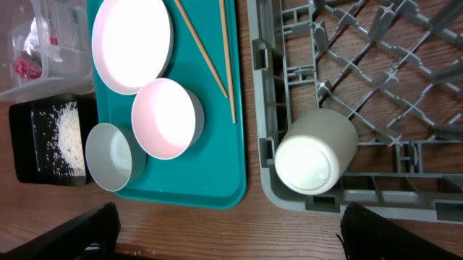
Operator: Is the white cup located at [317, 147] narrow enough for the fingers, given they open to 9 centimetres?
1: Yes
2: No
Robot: 1
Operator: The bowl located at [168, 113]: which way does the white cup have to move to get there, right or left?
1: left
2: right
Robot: 1
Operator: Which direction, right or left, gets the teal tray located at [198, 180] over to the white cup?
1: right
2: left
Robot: 1
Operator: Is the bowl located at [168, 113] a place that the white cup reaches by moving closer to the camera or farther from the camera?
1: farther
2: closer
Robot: 1
